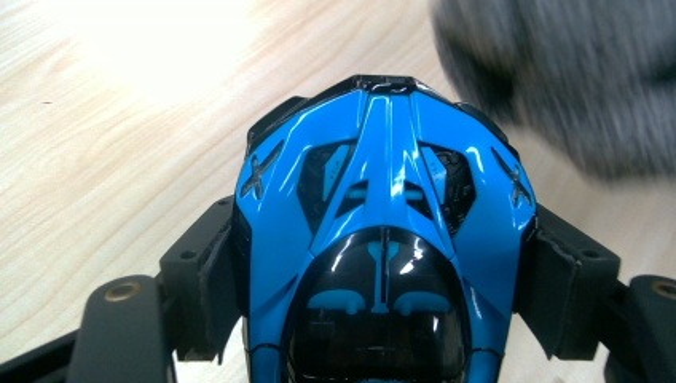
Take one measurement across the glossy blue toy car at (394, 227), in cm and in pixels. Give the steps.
True size ≈ 6.2 cm
Edge pixels: (233, 229), (531, 227)
Size in the image = sqrt((531 - 233)^2 + (229 - 227)^2) = 298 px
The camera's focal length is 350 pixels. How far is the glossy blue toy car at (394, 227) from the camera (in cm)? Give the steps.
Depth = focal length * true size / size in the image = 350 * 6.2 / 298 = 7.3 cm
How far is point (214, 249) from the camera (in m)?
0.070
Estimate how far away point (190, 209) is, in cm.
19.1
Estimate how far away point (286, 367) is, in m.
0.072
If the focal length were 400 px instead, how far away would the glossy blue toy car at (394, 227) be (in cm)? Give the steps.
Depth = focal length * true size / size in the image = 400 * 6.2 / 298 = 8.3 cm
